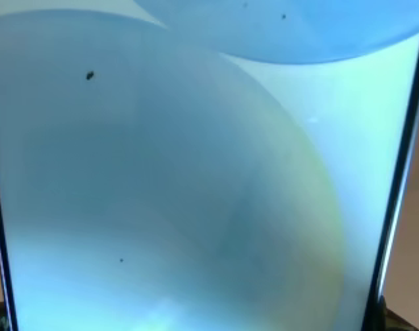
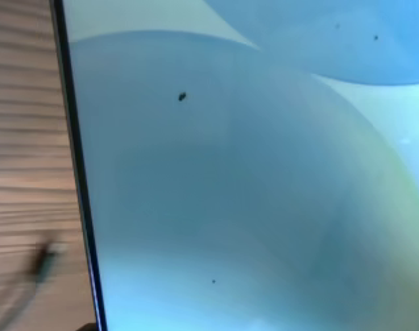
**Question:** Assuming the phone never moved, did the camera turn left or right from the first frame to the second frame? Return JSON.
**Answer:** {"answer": "left"}

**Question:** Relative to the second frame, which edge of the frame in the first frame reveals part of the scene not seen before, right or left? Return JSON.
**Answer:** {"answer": "right"}

